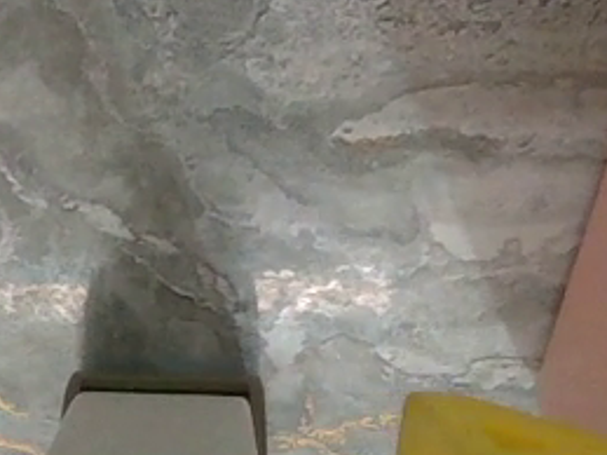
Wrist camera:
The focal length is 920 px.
need distance point (350, 324) to point (113, 57)
In cm, please.

5.3

Hey, which is nearer the camera, point (350, 324) or point (1, 113)?

point (1, 113)

Work out how far point (502, 38) is from the camera's viewpoint. In cm, please.

12.0

